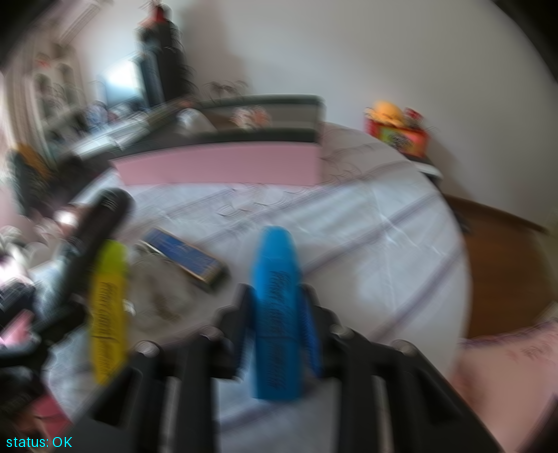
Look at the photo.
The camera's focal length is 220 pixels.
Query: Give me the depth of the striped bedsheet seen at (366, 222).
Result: 157 millimetres
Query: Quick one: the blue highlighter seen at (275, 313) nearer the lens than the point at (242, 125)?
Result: yes
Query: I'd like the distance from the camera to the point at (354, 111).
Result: 1021 millimetres
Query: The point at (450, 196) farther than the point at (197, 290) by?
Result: 1063 millimetres
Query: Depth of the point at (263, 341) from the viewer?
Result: 90 millimetres
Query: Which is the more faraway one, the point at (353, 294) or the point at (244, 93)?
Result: the point at (244, 93)
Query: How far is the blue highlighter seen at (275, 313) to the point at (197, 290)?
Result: 57 millimetres
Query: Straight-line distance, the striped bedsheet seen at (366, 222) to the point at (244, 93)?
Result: 1283 millimetres
